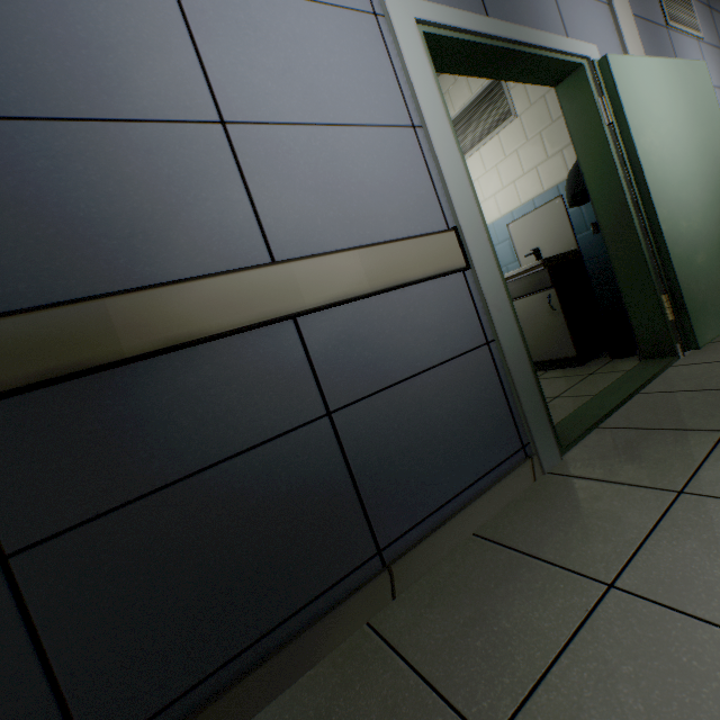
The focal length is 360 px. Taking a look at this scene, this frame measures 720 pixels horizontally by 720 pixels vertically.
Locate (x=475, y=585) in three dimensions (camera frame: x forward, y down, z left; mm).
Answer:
(1111, 696, -356)

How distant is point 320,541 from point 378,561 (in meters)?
0.23

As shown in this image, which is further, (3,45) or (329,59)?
(329,59)

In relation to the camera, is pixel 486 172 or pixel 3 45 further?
pixel 486 172

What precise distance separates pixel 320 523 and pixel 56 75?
142 cm

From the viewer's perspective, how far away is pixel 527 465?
5.14 ft

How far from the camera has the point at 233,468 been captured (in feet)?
3.32

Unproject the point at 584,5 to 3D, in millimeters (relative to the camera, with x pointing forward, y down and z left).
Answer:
(2510, -2474, -1565)

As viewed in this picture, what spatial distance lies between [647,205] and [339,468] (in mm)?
2701

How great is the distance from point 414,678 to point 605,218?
2.90 m

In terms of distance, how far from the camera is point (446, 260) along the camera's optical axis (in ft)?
4.76

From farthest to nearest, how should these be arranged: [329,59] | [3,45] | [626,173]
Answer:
[626,173] → [329,59] → [3,45]

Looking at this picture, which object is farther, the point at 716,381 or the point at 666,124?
the point at 666,124

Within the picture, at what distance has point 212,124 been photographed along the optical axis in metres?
1.12

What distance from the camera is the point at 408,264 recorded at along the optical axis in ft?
4.44

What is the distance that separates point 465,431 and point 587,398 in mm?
1361

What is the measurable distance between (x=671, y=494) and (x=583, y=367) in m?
2.09

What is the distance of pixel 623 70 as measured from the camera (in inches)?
94.1

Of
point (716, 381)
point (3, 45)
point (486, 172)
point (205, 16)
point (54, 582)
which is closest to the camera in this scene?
point (54, 582)

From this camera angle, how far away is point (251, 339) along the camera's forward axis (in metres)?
1.08

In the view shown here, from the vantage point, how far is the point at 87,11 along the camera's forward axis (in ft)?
3.24

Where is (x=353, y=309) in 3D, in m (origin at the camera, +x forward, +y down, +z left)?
(1.27, -0.18, 0.02)

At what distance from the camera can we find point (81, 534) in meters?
0.83
